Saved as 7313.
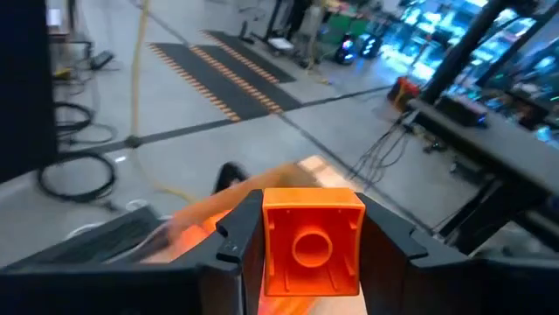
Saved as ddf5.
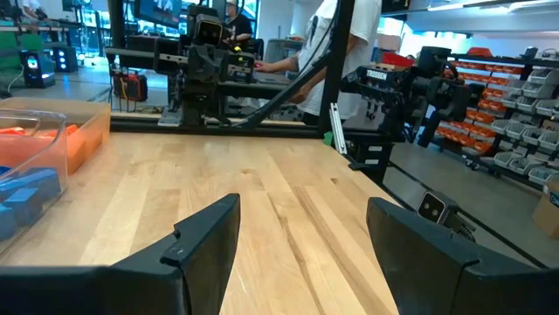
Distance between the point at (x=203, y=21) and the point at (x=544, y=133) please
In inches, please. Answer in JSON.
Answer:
{"value_in": 117.2}
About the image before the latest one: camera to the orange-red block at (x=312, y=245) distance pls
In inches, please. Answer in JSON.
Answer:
{"value_in": 3.4}
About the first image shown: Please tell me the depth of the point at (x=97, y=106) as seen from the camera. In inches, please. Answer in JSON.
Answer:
{"value_in": 71.6}
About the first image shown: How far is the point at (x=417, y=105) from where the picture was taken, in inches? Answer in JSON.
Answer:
{"value_in": 34.4}
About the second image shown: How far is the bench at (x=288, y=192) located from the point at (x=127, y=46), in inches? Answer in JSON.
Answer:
{"value_in": 40.5}
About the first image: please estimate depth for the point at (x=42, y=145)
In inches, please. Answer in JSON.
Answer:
{"value_in": 47.5}
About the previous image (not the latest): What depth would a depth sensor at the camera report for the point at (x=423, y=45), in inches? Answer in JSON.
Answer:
{"value_in": 173.6}
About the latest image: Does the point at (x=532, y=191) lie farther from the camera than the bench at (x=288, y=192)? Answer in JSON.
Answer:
{"value": true}
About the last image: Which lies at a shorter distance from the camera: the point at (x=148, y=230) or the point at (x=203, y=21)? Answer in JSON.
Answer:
{"value": "point at (x=148, y=230)"}
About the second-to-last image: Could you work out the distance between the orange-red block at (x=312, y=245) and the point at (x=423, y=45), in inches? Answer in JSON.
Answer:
{"value_in": 204.1}
